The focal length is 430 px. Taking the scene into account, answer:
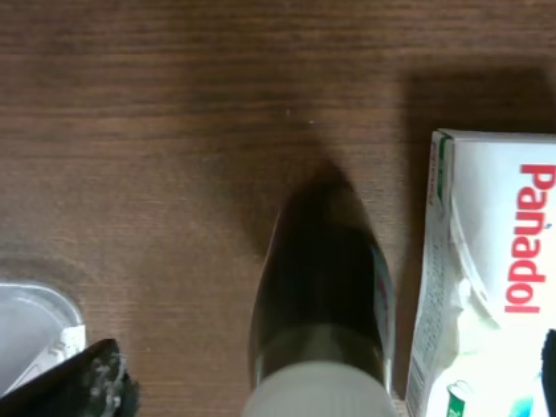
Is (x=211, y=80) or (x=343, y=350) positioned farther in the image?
(x=211, y=80)

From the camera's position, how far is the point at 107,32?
0.149 meters

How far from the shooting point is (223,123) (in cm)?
15.4

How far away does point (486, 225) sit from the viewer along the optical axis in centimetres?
12.5

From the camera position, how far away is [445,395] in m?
0.146

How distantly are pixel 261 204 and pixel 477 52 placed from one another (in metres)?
0.092

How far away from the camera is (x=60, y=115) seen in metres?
0.159

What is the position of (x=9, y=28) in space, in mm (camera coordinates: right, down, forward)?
(-90, -61, 151)

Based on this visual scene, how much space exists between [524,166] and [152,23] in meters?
0.127

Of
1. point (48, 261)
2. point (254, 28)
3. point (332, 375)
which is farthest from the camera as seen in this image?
point (48, 261)

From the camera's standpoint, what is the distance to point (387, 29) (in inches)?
5.50

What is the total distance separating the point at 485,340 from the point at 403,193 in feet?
0.187

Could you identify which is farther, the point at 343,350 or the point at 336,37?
the point at 336,37

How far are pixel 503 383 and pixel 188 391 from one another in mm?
127

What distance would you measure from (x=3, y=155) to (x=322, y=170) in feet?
0.383

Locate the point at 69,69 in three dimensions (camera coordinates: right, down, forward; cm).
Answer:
(-7.1, -4.8, 15.3)

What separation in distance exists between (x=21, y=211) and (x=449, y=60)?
6.53 inches

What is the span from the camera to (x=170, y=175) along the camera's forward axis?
0.161 meters

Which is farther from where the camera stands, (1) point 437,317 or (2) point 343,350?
(1) point 437,317

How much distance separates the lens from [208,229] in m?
0.167

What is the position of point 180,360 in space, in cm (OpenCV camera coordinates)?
(-4.0, 6.4, 18.5)

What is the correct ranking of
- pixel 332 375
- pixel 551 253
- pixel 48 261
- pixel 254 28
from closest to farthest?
pixel 332 375, pixel 551 253, pixel 254 28, pixel 48 261

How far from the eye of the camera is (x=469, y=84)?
14.2 centimetres
